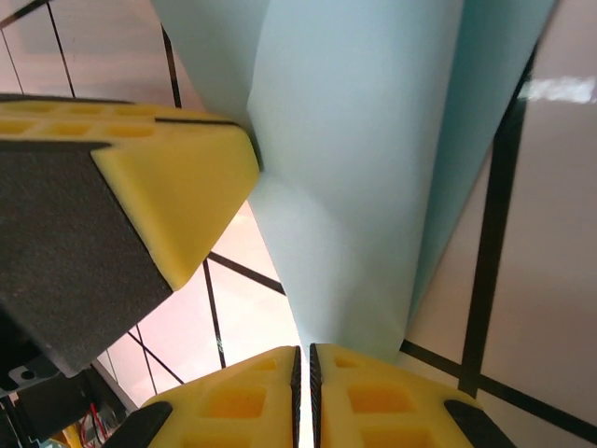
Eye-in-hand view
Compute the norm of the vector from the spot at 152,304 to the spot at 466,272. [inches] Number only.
2.7
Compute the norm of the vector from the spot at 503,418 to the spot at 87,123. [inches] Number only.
4.3
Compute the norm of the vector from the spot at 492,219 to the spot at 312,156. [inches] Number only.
1.6
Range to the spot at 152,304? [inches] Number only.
3.3
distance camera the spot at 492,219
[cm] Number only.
6.5
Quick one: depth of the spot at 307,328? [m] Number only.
0.111
